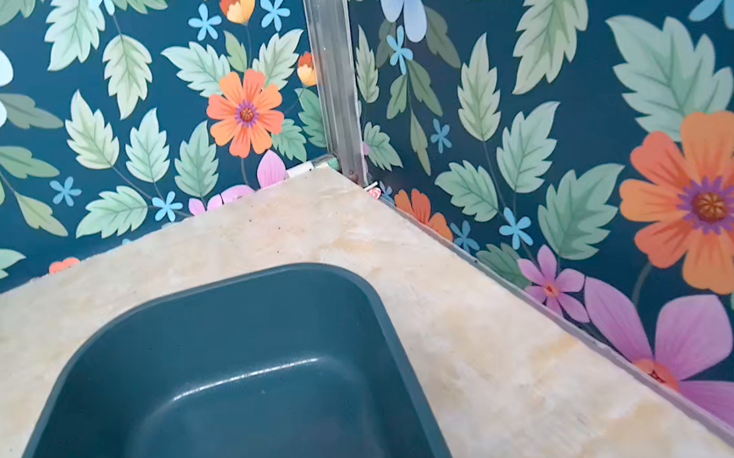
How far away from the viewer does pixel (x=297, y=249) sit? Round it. 0.39 m.
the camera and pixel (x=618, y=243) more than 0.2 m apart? Yes.
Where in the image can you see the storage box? (x=239, y=406)
